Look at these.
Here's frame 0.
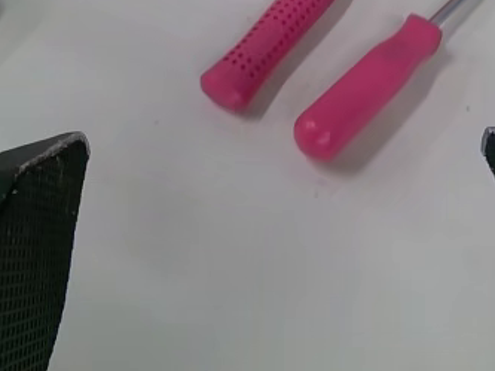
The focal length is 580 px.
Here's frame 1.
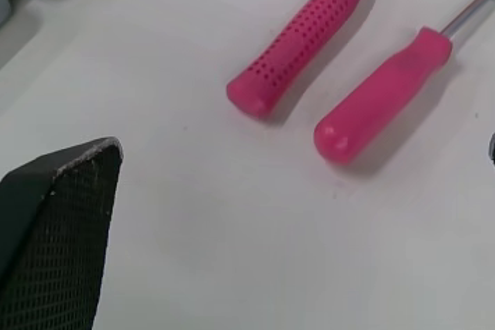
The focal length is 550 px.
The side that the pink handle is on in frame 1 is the right.
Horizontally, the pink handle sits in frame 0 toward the right.
